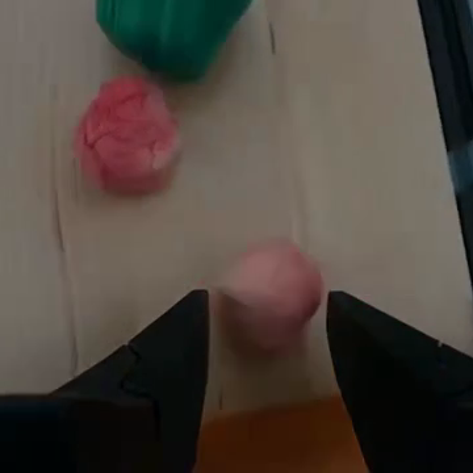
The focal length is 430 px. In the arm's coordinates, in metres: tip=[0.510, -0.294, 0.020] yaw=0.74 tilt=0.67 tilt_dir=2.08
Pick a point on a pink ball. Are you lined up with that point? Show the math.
Pink ball: pixel (268, 292)
Where the gripper would land if lowered vertically: (267, 315)
Error right in the picture ≈ 0.000 m
Error up in the picture ≈ 0.006 m
Picture right, in the arm's axes = (cos(yaw), sin(yaw)) = (cos(0.74), sin(0.74)) = (0.738, 0.674)
Picture up, in the arm's axes = (-sin(yaw), cos(yaw)) = (-0.674, 0.738)
Move = error right · picture right + error up · picture up = 0.000 · (0.738, 0.674) + 0.006 · (-0.674, 0.738) = (-0.004, 0.004) m
New position = tip + move = (0.510, -0.294) + (-0.004, 0.004) = (0.506, -0.290) m
Distance to move = √((-0.004)² + 0.004²) = 0.006 m
Lined up (within 0.02 m)? 0.006 < 0.02, so yes
